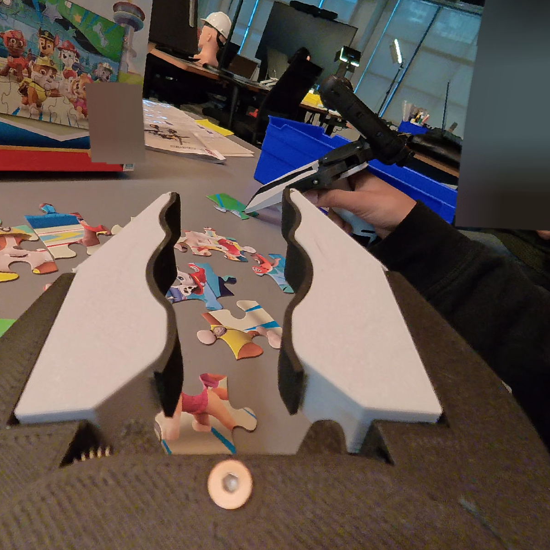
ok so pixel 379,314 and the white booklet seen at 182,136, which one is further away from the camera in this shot The white booklet seen at 182,136
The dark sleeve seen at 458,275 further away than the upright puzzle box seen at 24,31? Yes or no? Yes
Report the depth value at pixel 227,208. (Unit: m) 0.446 m
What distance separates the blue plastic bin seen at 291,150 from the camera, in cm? 54.6 cm
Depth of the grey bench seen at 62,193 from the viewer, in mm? 315 mm
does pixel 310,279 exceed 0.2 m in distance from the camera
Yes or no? No
